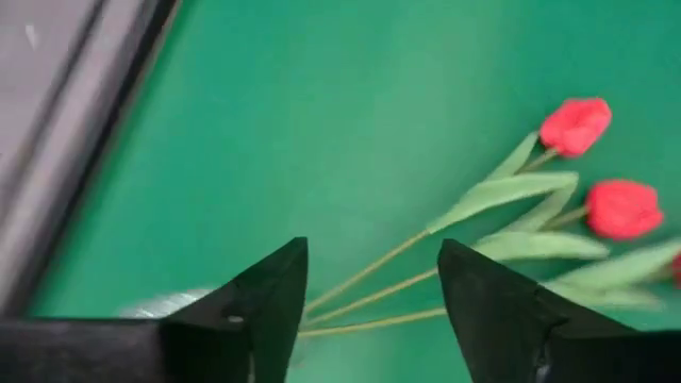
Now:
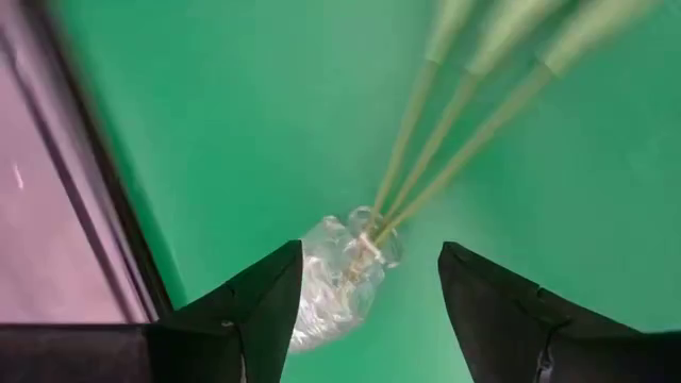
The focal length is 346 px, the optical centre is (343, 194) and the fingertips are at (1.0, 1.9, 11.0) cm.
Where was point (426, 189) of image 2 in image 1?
[354, 325]
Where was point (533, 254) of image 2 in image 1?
out of view
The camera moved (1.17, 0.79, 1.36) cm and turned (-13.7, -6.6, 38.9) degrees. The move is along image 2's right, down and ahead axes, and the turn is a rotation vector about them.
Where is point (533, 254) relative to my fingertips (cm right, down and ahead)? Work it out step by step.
Match in image 1: out of view, so can't triangulate
Depth by eye ~ 23.7 cm
Right of the camera = (x - centre x) * depth / focal length = (533 - 343) * 23.7 / 346 = 13.0 cm
Down from the camera = (y - centre y) * depth / focal length = (254 - 194) * 23.7 / 346 = 4.1 cm
Offset = (right, down, depth) - fingertips = (13.0, 4.1, 23.7) - (1.0, 1.9, 11.0) = (12.0, 2.2, 12.7) cm
Between the fingers? no
